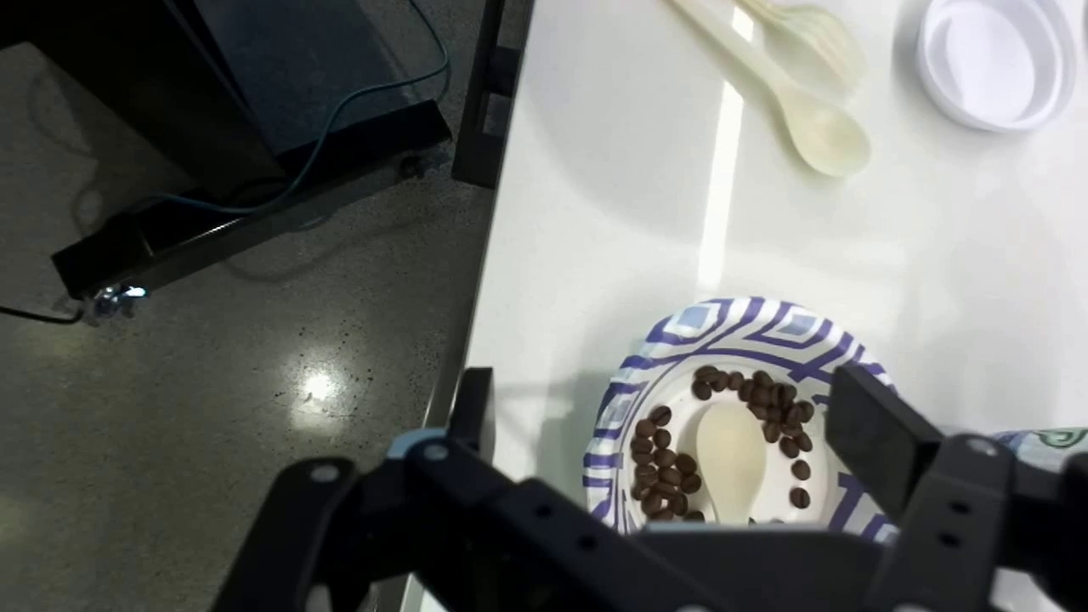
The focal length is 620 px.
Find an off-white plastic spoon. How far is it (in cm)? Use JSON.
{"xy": [731, 444], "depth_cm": 29.2}
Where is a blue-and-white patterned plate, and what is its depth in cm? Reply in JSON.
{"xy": [745, 334], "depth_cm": 27.3}
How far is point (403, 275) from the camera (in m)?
1.131
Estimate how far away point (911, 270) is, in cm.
32.1
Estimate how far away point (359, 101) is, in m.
1.126
